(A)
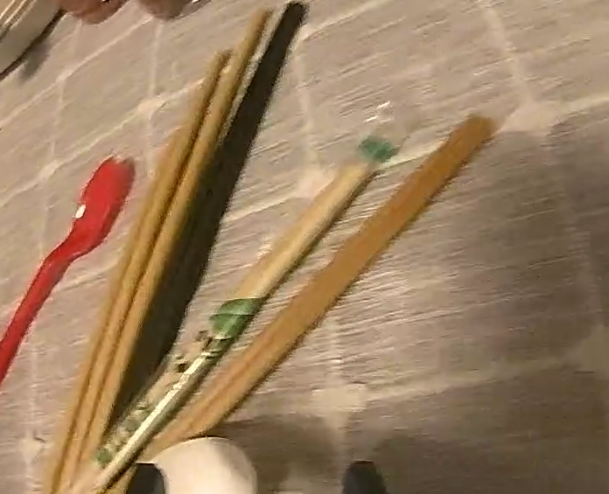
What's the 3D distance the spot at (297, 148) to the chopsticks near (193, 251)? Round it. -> 0.05 m
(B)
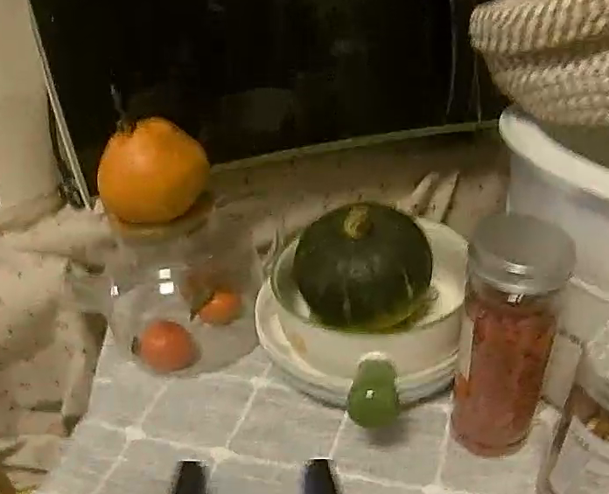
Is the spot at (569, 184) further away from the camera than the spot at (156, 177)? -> no
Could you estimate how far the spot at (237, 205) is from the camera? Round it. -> 0.47 m
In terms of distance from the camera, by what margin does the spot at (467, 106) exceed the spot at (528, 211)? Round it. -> 0.17 m
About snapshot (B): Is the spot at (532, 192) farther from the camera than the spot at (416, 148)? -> no
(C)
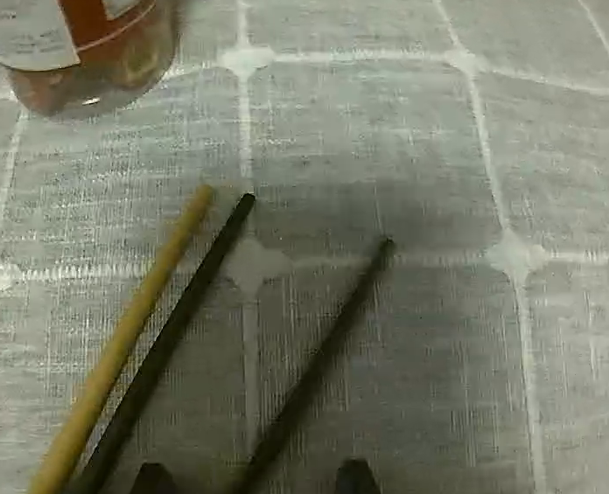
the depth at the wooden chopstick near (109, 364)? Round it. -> 0.12 m
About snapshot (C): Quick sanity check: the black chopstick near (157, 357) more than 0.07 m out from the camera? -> yes
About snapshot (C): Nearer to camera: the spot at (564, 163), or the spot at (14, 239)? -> the spot at (14, 239)
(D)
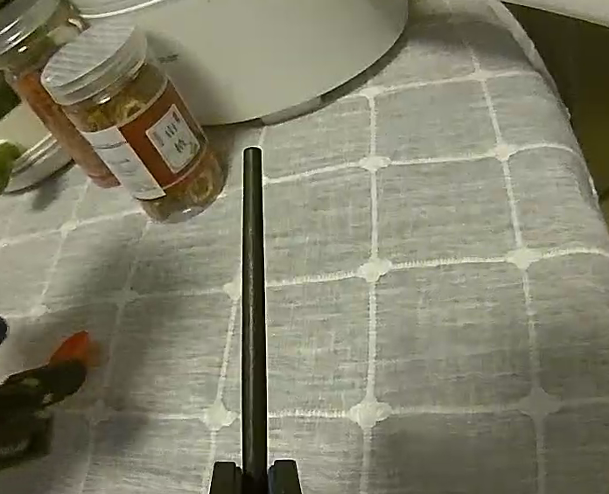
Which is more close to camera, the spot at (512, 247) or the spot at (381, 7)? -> the spot at (512, 247)
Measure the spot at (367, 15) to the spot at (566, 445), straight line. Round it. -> 0.26 m
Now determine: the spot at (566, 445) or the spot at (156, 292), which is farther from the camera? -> the spot at (156, 292)
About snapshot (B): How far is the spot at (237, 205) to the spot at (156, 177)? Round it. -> 0.13 m
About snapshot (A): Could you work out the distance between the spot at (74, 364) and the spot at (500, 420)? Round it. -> 0.16 m
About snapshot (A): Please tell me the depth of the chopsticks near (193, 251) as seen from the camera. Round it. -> 0.18 m
